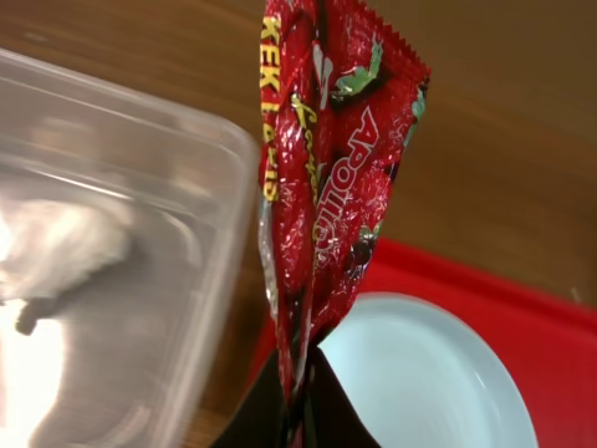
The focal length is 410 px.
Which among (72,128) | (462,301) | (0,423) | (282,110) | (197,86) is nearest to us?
(282,110)

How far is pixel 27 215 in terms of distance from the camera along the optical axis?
0.252 meters

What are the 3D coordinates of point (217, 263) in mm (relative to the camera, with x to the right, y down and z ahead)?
(-53, 26, 265)

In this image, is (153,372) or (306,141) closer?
(306,141)

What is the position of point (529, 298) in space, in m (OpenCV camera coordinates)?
(0.171, 0.055, 0.296)

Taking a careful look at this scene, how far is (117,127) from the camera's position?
0.882ft

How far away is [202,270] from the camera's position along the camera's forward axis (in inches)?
10.27

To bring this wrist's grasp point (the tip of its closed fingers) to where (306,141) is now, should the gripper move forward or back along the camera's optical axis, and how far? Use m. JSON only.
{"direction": "back", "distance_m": 0.019}

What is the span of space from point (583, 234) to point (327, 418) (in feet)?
1.201

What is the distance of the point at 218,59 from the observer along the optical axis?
1.088 ft

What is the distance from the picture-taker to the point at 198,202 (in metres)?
0.277

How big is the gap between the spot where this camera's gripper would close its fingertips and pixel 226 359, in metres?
0.164

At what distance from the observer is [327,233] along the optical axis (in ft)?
0.292

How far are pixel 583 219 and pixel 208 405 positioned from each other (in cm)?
33.7

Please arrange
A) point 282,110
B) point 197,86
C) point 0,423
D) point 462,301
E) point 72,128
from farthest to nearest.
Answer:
point 197,86 → point 462,301 → point 72,128 → point 0,423 → point 282,110

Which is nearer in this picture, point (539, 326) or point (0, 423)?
point (0, 423)

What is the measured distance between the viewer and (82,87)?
0.252m

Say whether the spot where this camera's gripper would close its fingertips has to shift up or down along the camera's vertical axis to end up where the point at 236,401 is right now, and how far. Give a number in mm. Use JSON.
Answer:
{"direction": "down", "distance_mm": 71}

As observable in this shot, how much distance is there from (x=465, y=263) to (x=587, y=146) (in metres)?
0.197

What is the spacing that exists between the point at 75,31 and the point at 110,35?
0.026 meters

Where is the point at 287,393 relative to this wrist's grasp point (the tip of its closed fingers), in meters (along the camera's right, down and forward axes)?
(-0.001, -0.004, -0.024)

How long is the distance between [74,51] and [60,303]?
0.194m

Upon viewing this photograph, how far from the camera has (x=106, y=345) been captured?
23.4 centimetres

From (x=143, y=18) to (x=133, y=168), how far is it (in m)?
0.149

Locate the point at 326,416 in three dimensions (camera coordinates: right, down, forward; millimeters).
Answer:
(4, 30, 62)

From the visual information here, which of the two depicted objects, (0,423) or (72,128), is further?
(72,128)

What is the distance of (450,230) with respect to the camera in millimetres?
314
